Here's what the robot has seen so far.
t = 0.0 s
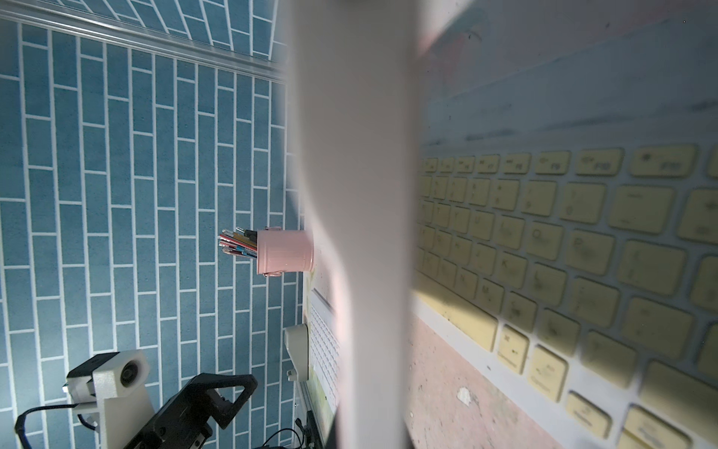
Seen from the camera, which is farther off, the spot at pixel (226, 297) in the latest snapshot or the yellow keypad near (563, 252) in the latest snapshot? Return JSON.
{"result": "spot at pixel (226, 297) in the latest snapshot"}
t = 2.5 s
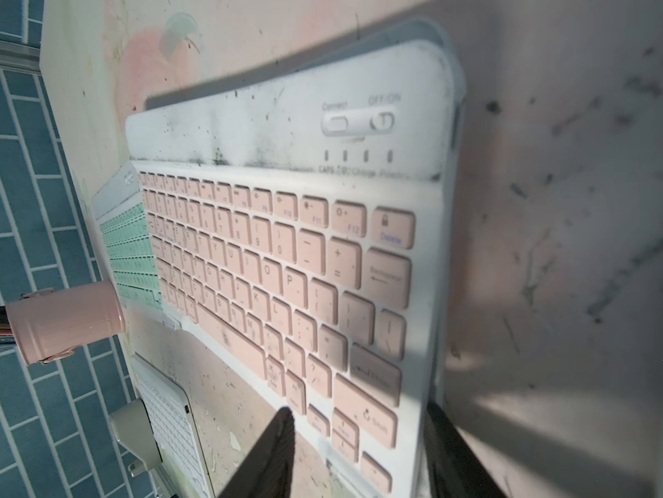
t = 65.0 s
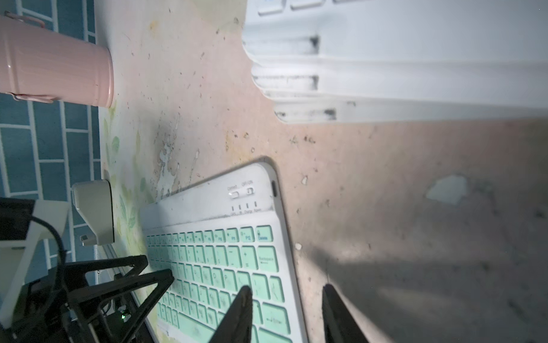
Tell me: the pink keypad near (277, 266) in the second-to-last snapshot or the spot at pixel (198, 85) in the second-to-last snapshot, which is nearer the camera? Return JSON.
{"result": "pink keypad near (277, 266) in the second-to-last snapshot"}
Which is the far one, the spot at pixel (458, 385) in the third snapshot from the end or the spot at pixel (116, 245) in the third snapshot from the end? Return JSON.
{"result": "spot at pixel (116, 245) in the third snapshot from the end"}
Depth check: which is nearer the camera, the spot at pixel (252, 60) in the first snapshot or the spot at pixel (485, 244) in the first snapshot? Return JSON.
{"result": "spot at pixel (485, 244) in the first snapshot"}
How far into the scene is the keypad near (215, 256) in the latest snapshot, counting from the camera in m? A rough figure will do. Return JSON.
{"result_m": 0.16}
